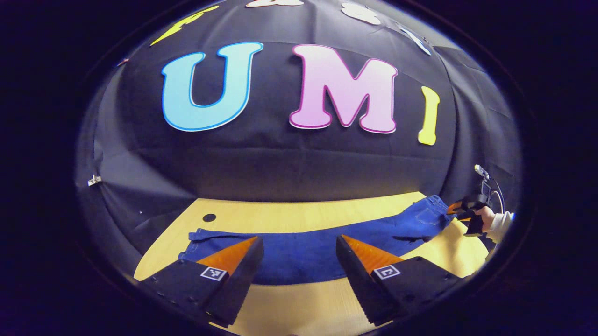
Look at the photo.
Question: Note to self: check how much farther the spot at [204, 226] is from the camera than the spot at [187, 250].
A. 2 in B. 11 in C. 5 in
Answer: C.

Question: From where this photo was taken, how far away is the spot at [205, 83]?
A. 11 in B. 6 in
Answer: A.

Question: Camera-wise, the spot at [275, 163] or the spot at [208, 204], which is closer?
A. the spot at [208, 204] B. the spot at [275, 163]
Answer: B.

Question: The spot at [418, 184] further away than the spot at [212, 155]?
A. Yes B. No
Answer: A.

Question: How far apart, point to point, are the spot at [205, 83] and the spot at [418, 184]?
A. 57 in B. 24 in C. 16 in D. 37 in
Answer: D.

